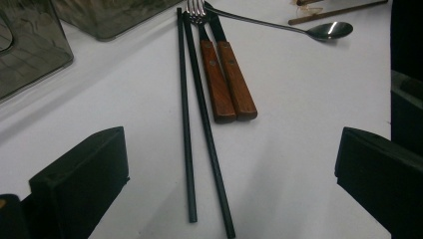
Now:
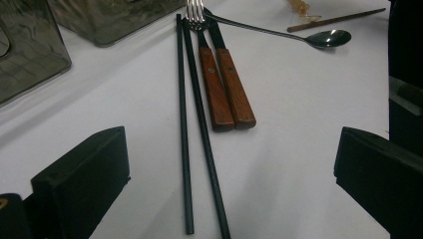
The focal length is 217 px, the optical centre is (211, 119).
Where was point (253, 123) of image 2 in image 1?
[255, 115]
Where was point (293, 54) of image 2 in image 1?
[294, 46]
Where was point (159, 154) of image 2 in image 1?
[161, 146]
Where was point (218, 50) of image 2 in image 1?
[219, 43]
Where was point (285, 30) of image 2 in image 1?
[286, 23]
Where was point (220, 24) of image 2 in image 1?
[221, 17]
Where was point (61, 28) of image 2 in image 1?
[62, 22]
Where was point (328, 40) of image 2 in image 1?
[330, 32]
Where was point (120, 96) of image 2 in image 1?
[122, 89]
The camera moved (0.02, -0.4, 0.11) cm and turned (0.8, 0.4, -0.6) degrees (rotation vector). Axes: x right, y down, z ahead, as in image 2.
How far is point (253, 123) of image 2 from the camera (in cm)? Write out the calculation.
In image 1: (255, 115)
Lens distortion: small
Corrected for the turn = (255, 115) rotated by (-0.8, -0.4, 0.6) degrees = (253, 118)
Parallax in y = 118 - 123 = -5 px, too small to triangulate
Estimated depth ~ 16.4 cm
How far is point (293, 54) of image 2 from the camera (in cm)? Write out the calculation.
In image 1: (294, 46)
Lens distortion: small
Corrected for the turn = (294, 46) rotated by (-0.8, -0.4, 0.6) degrees = (293, 50)
Parallax in y = 50 - 54 = -4 px, too small to triangulate
Estimated depth ~ 25.6 cm
